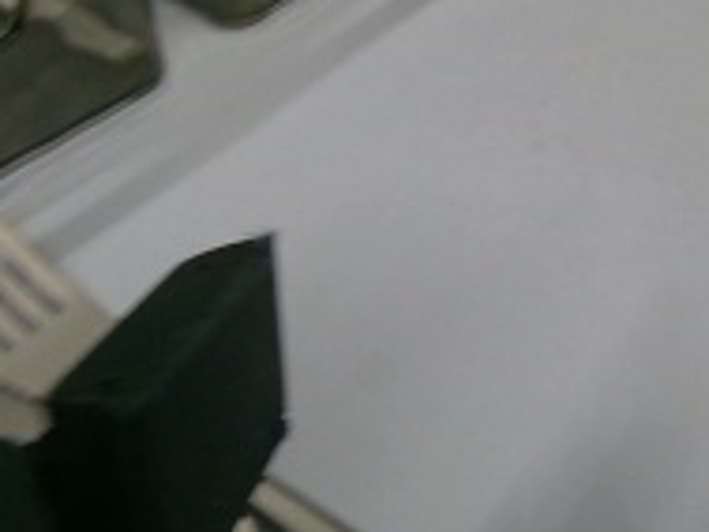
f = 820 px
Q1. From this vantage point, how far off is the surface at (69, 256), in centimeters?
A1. around 19.6 centimeters

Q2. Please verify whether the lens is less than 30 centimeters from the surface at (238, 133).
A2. yes

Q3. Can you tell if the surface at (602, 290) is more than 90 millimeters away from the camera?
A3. yes

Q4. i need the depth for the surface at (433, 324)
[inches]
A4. around 7.1 inches

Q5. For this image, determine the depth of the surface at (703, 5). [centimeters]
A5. around 25.6 centimeters

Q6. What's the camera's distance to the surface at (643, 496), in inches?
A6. around 6.0 inches

